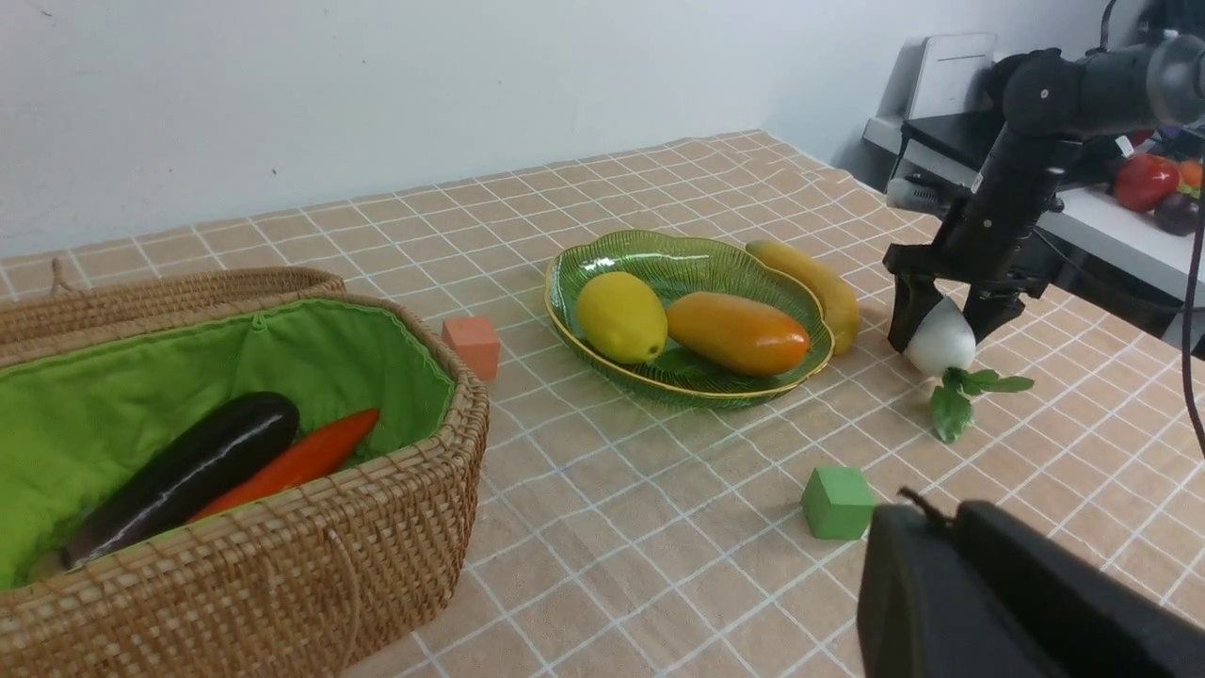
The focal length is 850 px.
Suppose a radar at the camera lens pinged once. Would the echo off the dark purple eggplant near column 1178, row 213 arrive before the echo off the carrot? no
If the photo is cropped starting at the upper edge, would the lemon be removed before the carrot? yes
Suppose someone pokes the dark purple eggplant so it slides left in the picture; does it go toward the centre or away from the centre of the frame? toward the centre
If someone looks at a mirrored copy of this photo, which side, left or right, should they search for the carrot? right
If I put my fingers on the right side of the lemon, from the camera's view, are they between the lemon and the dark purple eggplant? yes
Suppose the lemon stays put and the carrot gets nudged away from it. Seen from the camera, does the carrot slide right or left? left
